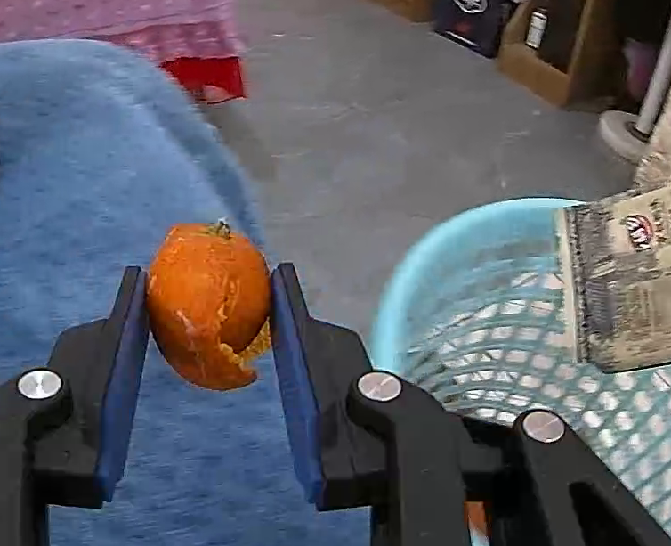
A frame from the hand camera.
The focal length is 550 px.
### Compare the depth of pixel <147, 183> and pixel <427, 56>; which is closer to the camera?
pixel <147, 183>

### Between pixel <101, 520> and pixel <477, 387>, which is at greater depth?
pixel <477, 387>

### Looking at this photo, what's the depth of pixel <198, 183>? I need it in centimeters.
31 centimeters

### What's the distance from my viewpoint to pixel <518, 187>? I need it in centimeters.
125 centimeters

### how far apart pixel <518, 187> and pixel <198, 183>
I need it in centimeters.
108 centimeters

### Give me the depth of pixel <456, 10>. I need it in centimeters.
182 centimeters

### How distant is pixel <477, 387> from pixel <101, 520>? I need it in centimeters.
31 centimeters

